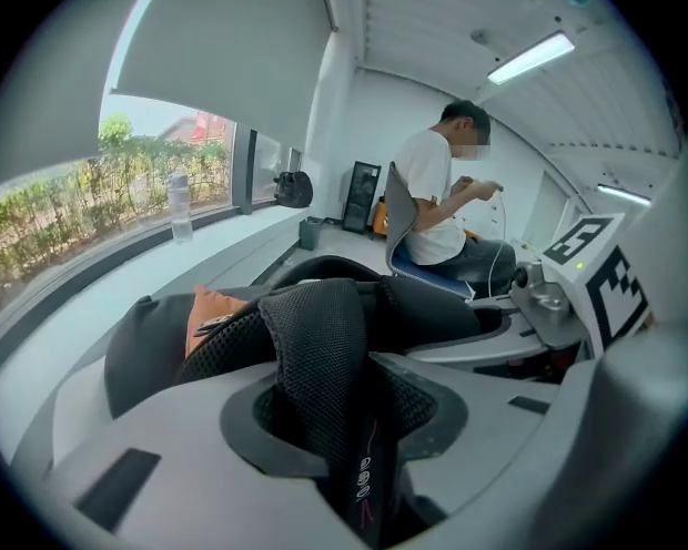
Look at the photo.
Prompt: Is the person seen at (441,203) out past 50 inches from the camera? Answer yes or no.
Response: No.

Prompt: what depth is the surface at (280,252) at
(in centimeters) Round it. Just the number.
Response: 142

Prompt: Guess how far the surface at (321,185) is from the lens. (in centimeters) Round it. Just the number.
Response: 220

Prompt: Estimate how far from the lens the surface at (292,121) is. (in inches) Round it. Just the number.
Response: 48

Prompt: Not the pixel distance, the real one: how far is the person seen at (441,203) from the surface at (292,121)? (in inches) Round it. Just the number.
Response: 65

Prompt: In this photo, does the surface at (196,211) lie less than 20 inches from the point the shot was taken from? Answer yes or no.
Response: No.

